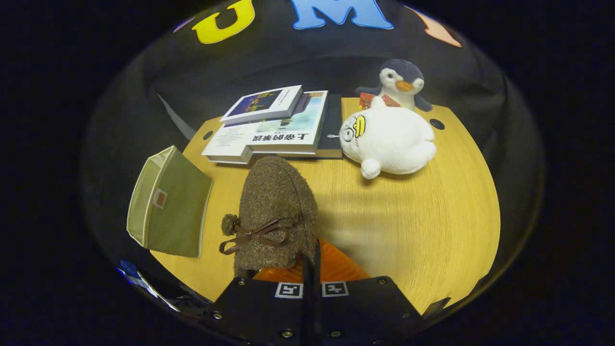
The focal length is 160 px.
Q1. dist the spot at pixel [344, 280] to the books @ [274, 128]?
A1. about 36.2 centimetres

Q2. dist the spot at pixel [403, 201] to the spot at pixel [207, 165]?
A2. about 58.3 centimetres

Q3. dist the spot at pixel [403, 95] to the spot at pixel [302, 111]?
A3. about 24.6 centimetres

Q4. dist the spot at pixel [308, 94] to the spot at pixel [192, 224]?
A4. about 52.0 centimetres

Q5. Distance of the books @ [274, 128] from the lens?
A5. about 34.9 centimetres

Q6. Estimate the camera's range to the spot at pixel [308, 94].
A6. about 41.0 centimetres

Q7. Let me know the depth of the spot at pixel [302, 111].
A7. about 36.4 centimetres

